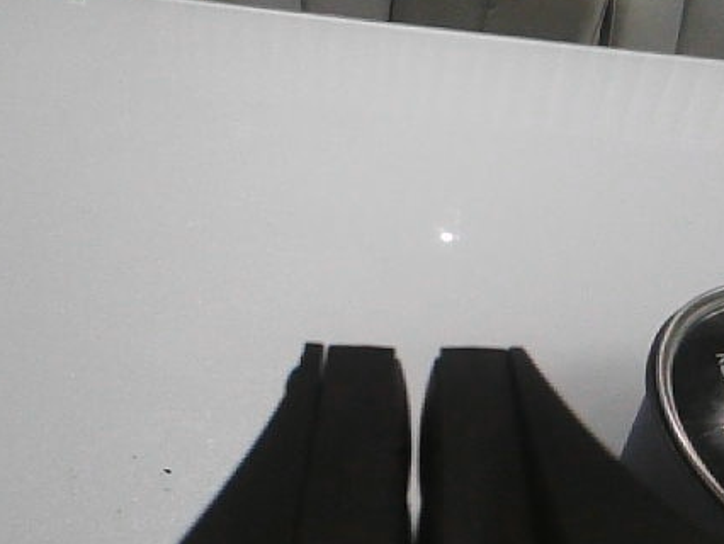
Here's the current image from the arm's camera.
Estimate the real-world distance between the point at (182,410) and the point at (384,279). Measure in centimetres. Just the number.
14.8
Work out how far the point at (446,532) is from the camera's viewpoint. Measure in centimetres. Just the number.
8.7
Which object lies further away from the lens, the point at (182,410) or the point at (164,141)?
point at (164,141)
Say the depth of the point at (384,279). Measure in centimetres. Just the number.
50.9
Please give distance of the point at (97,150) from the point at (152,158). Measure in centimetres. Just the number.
3.8
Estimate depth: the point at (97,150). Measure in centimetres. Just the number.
59.0
